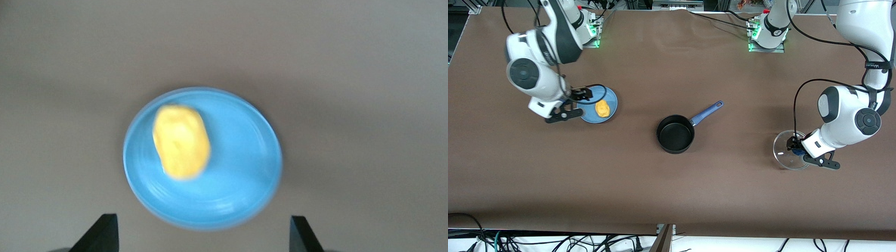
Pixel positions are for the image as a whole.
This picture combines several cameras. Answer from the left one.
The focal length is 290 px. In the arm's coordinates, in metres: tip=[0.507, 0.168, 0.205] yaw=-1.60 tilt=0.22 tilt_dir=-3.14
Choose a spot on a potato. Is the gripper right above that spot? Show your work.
Potato: at (181, 142)
Spot straight below the gripper: (214, 110)
Gap right in the picture ≈ -0.035 m
Gap up in the picture ≈ -0.021 m
Picture right, in the arm's axes = (cos(yaw), sin(yaw)) = (cos(-1.60), sin(-1.60)) = (-0.029, -1.000)
Picture up, in the arm's axes = (-sin(yaw), cos(yaw)) = (1.000, -0.029)
Move = gap right × picture right + gap up × picture up = -0.035 × (-0.029, -1.000) + (-0.021) × (1.000, -0.029) = (-0.020, 0.036) m
Goal = tip + move = (0.507, 0.168) + (-0.020, 0.036) = (0.487, 0.204) m
Distance to move = √((-0.020)² + 0.036²) = 0.041 m
Lined up (within 0.02 m)? 0.041 ≥ 0.02, so no
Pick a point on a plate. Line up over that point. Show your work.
Plate: at (240, 183)
Spot straight below the gripper: (214, 110)
Gap right in the picture ≈ 0.033 m
Gap up in the picture ≈ -0.104 m
Picture right, in the arm's axes = (cos(yaw), sin(yaw)) = (cos(-1.60), sin(-1.60)) = (-0.029, -1.000)
Picture up, in the arm's axes = (-sin(yaw), cos(yaw)) = (1.000, -0.029)
Move = gap right × picture right + gap up × picture up = 0.033 × (-0.029, -1.000) + (-0.104) × (1.000, -0.029) = (-0.105, -0.030) m
Goal = tip + move = (0.507, 0.168) + (-0.105, -0.030) = (0.402, 0.138) m
Distance to move = √((-0.105)² + (-0.030)²) = 0.109 m
Lined up already (within 0.02 m)? 0.109 ≥ 0.02, so no
